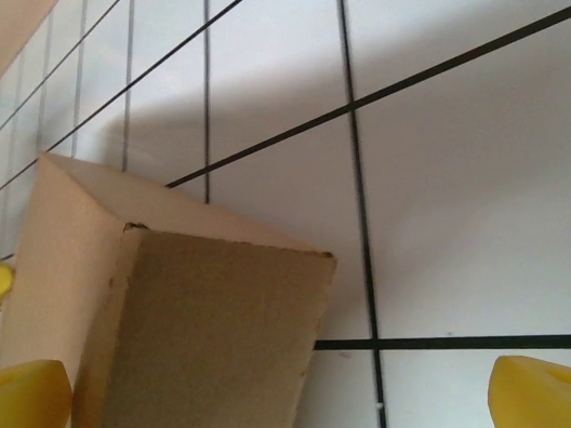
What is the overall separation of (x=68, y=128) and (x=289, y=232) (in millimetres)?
317

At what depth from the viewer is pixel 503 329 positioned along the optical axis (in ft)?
0.442

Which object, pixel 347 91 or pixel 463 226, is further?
pixel 347 91

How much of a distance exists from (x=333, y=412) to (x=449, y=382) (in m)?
0.050

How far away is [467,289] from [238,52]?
0.182 m

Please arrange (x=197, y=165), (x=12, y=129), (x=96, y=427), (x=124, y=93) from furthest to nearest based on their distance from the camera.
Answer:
1. (x=12, y=129)
2. (x=124, y=93)
3. (x=197, y=165)
4. (x=96, y=427)

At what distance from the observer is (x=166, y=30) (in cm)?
31.1

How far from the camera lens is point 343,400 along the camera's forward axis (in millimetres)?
167

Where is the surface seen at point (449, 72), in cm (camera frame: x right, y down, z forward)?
(6.1, -5.2, 16.1)

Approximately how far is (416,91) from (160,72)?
0.205 meters

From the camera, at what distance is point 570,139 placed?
5.19 inches

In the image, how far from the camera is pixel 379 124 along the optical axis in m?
0.178

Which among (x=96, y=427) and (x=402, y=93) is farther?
(x=402, y=93)

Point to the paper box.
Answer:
(206,361)

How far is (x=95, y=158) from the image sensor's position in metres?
0.359

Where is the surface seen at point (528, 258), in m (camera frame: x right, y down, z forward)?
(0.075, 0.014, 0.134)

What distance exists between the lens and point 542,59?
14.1cm

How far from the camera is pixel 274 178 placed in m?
0.213
